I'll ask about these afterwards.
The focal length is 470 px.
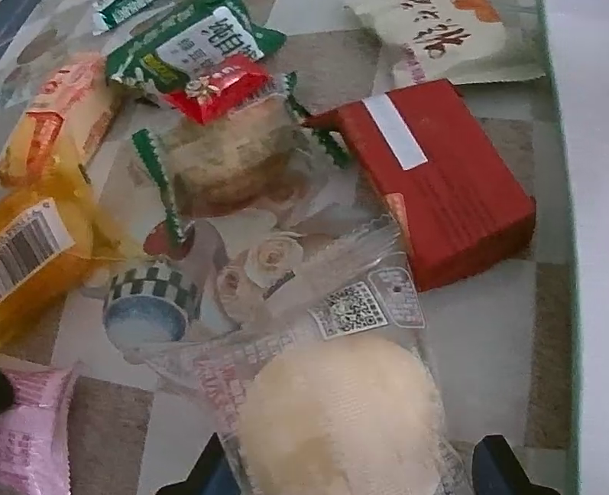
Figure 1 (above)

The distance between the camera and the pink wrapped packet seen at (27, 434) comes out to 15.0 centimetres.
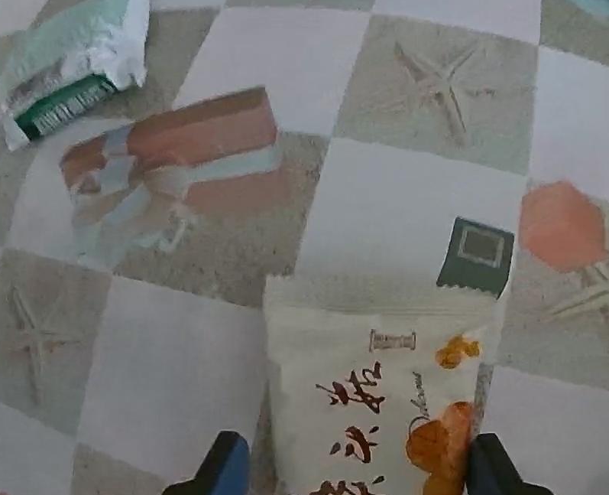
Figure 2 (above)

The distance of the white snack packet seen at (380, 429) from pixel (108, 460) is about 10.0 centimetres.
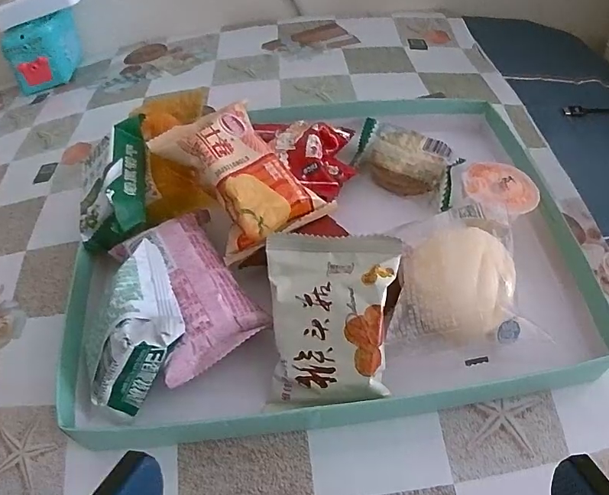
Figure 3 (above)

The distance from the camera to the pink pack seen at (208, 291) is 23.0 centimetres.
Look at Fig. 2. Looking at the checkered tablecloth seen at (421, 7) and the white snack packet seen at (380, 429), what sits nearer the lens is the white snack packet.
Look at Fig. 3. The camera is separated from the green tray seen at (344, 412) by 19.8 centimetres.
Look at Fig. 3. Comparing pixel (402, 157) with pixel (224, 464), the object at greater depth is pixel (402, 157).
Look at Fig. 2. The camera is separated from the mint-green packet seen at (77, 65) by 16.2 centimetres.
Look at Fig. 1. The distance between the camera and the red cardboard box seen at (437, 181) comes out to 13.9 centimetres.
